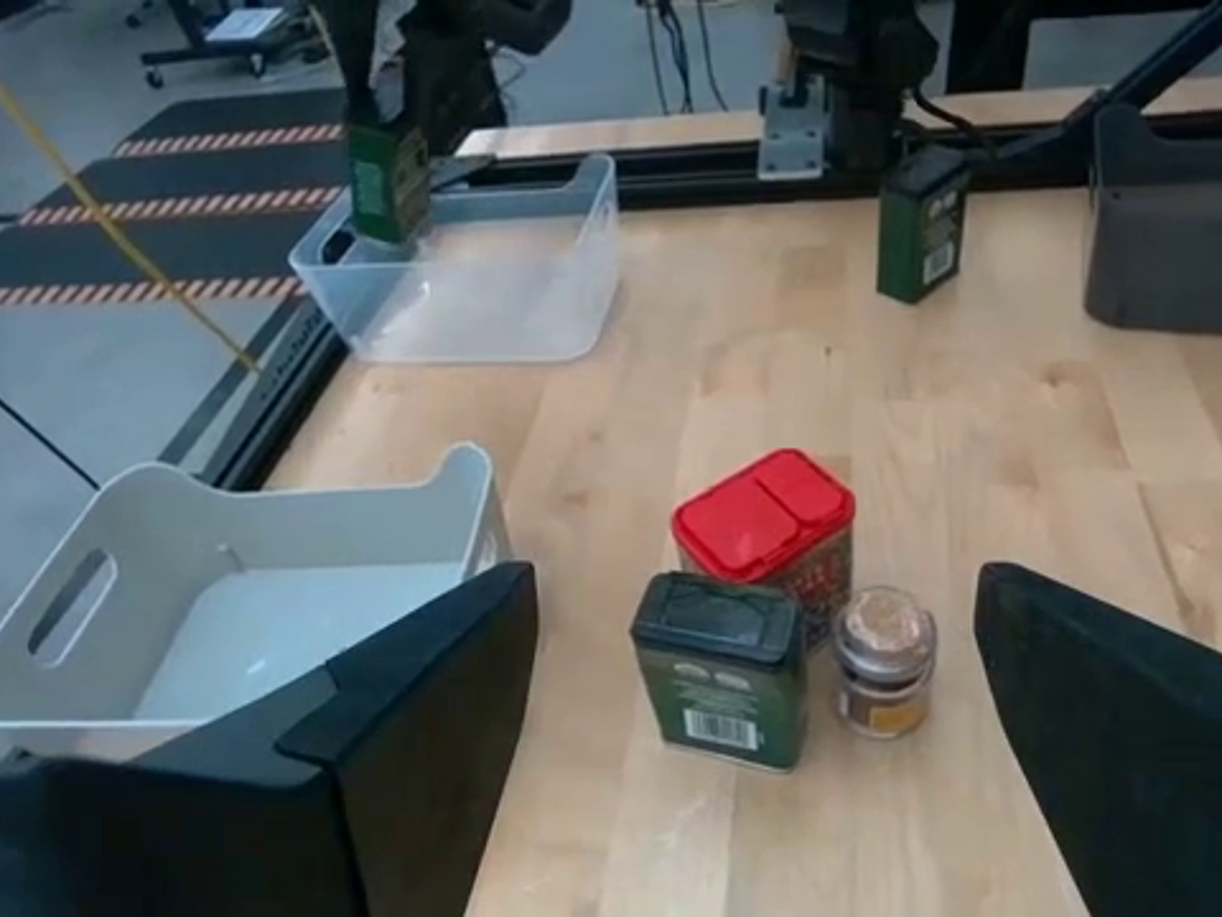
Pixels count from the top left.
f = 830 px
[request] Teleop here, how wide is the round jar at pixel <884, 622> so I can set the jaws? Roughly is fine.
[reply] around 0.03 m
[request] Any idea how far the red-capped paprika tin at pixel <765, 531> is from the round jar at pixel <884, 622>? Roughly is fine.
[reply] around 0.06 m
